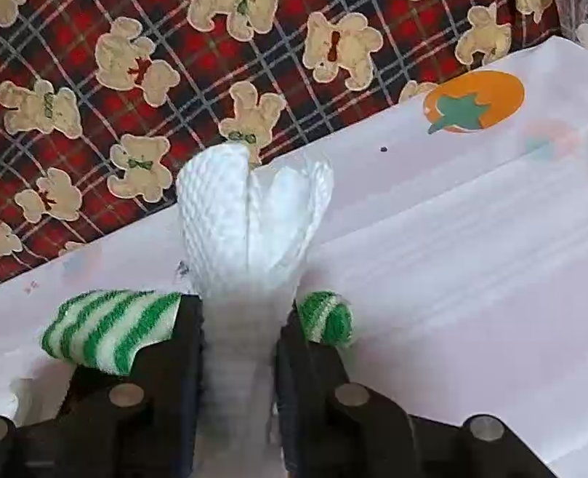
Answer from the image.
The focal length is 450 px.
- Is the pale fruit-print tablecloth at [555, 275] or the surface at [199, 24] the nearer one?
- The pale fruit-print tablecloth at [555, 275].
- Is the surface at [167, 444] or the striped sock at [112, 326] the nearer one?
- The surface at [167, 444].
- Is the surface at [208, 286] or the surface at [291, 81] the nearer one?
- The surface at [208, 286].
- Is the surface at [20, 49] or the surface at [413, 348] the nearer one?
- The surface at [413, 348].
